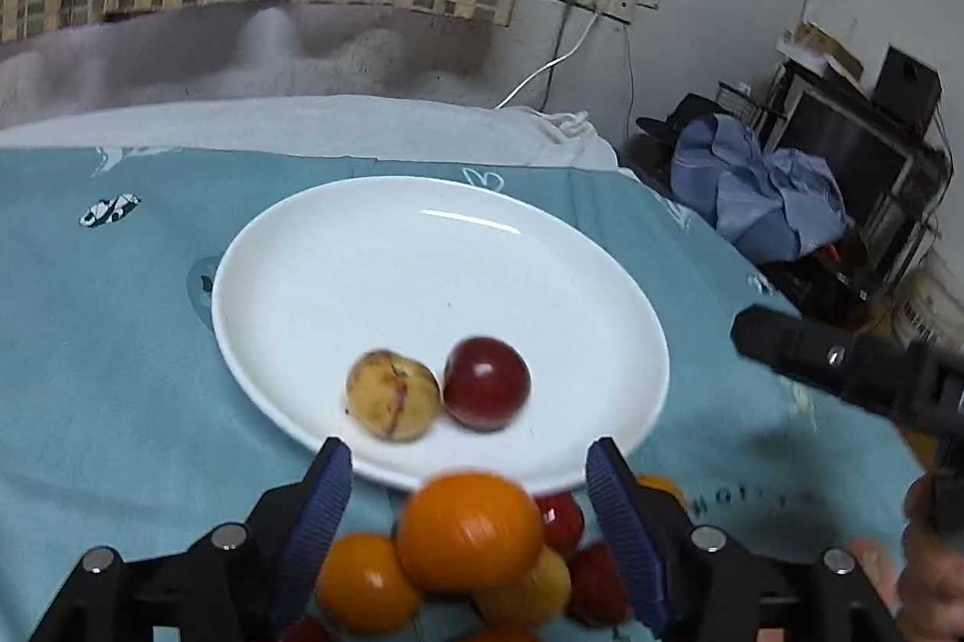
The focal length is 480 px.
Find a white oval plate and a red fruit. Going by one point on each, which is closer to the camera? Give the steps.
White oval plate: pixel (413, 266), depth ~ 30.8 cm
Red fruit: pixel (486, 385), depth ~ 20.3 cm
Comparison: 20.3 < 30.8
Closer: red fruit
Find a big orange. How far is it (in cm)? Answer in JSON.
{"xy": [468, 531], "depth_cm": 12.3}
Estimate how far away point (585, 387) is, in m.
0.260
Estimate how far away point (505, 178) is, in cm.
43.7
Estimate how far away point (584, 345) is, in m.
0.287
